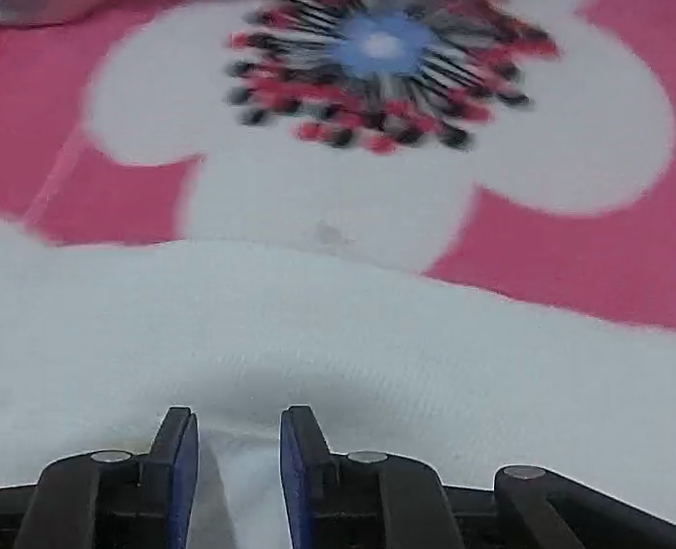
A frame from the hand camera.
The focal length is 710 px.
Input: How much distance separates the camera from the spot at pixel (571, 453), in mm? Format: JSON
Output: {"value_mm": 164}
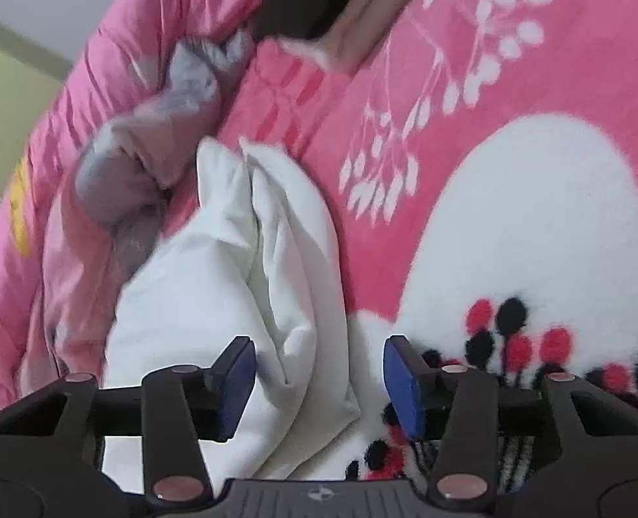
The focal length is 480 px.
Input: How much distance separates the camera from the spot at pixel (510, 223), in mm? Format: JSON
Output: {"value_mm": 143}
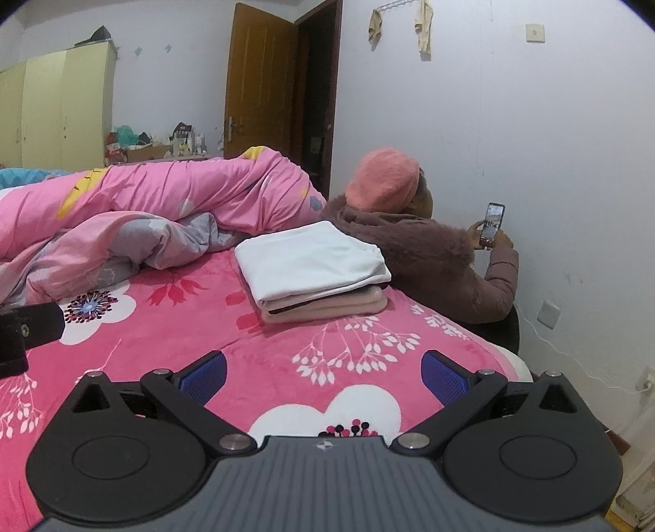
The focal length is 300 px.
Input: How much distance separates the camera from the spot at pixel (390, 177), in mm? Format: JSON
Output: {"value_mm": 694}
